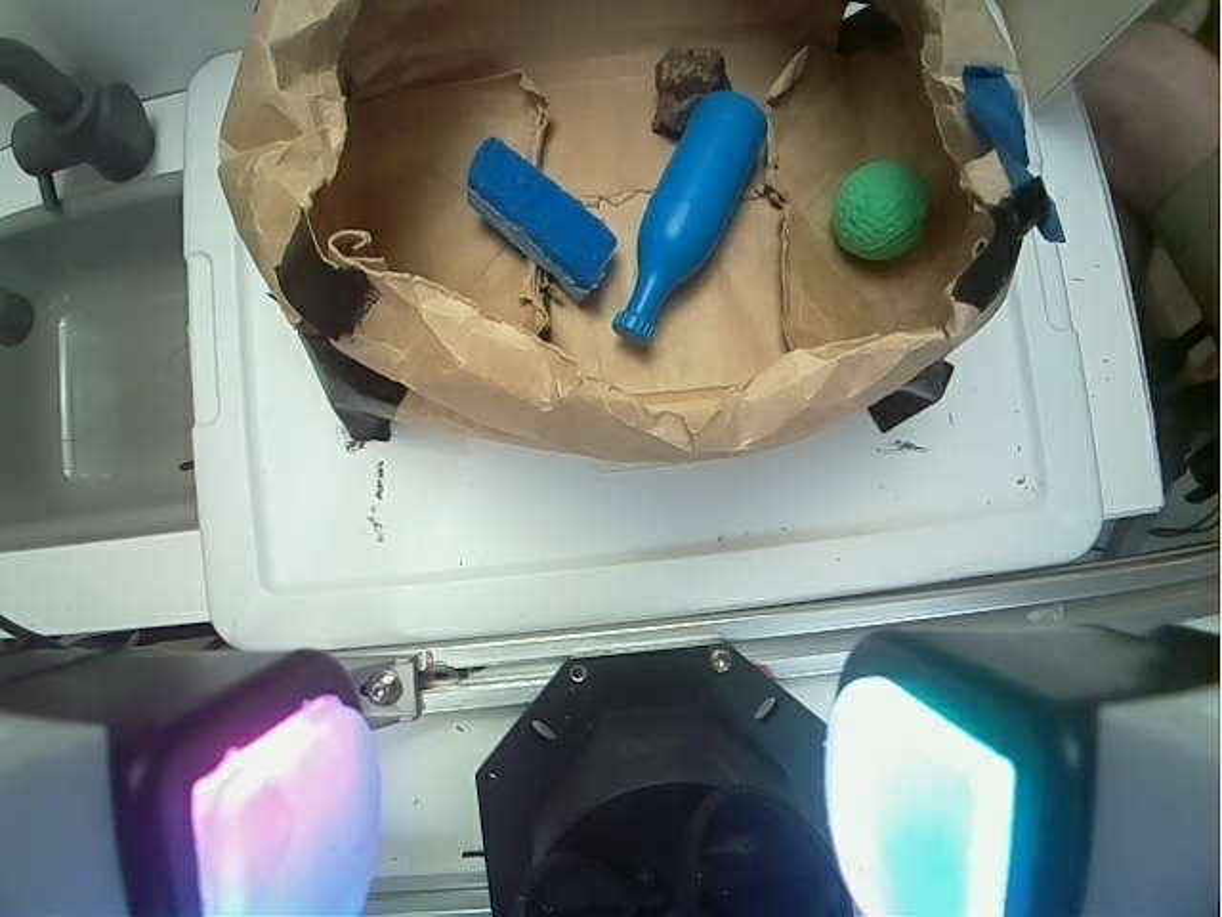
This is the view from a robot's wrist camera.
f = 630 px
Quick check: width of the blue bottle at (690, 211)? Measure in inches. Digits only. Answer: 1.2
